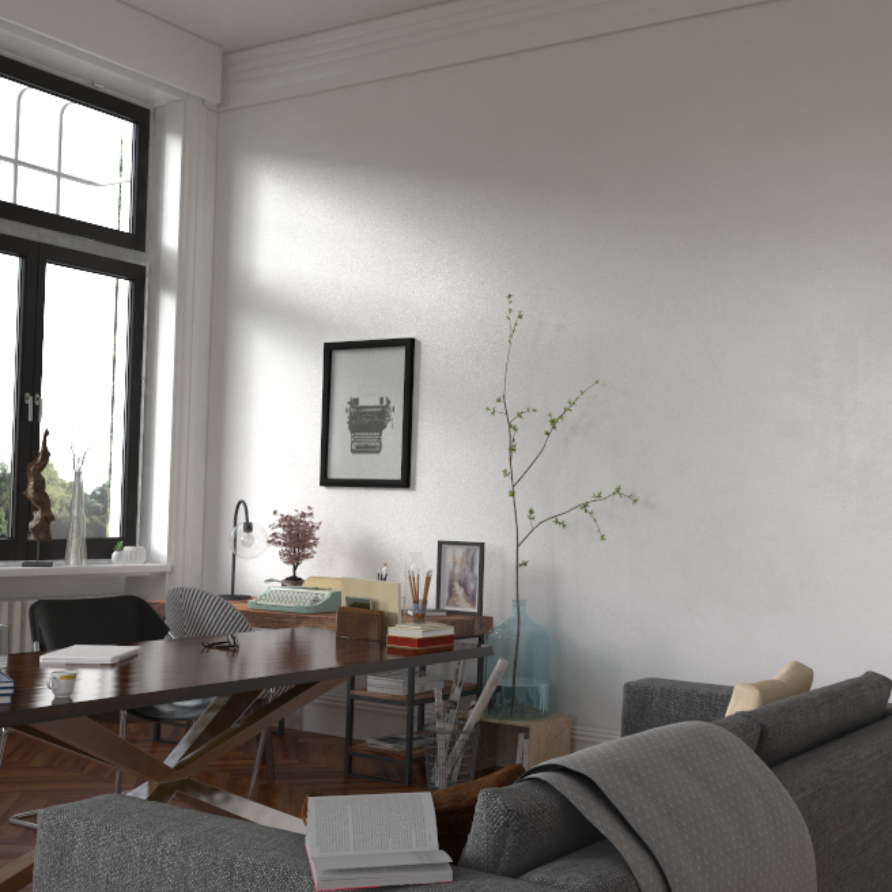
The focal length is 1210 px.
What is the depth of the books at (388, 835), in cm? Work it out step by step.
Opposite edges: (305, 844), (437, 836)
True size ≈ 23.5 cm
Apparent size = √((437 - 305)² + (844 - 836)²) = 132 px
Distance from the camera = focal length · true size / apparent size = 1210 · 23.5 / 132 = 215.4 cm
